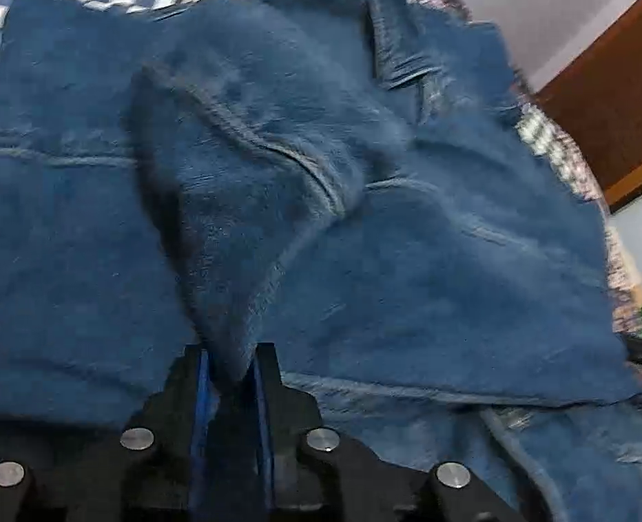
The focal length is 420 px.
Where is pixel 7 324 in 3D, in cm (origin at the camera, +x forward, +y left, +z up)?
(10.7, 9.8, -2.1)

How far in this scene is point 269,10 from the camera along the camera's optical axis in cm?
19.9

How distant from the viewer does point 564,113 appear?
72.59 inches

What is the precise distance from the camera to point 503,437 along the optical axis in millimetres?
151

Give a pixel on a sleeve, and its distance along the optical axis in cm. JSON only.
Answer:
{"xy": [244, 194], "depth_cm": 14.3}

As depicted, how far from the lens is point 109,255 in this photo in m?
0.132

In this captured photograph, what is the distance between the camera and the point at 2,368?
9.9cm

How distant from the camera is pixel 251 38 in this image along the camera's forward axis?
7.07 inches

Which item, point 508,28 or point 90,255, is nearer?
point 90,255

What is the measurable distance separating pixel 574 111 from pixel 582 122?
82 millimetres

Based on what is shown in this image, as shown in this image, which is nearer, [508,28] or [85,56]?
[85,56]

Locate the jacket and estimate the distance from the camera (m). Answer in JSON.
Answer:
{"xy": [403, 290], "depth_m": 0.161}

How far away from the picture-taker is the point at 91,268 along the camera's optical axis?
5.04 inches

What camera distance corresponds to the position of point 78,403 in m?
0.105

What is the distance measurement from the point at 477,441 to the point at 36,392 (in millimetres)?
158

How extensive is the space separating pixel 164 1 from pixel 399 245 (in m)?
0.210

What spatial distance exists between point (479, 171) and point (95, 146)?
0.726 ft

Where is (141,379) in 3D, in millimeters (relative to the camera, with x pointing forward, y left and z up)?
(117, 53, -37)

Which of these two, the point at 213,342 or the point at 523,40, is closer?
the point at 213,342
